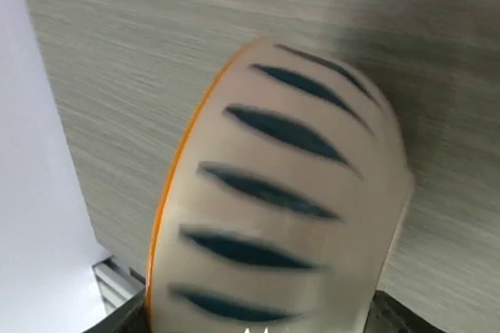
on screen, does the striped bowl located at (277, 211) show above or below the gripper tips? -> The striped bowl located at (277, 211) appears above the gripper tips in the shot.
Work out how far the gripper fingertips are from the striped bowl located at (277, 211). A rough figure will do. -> Distance is 4 cm.
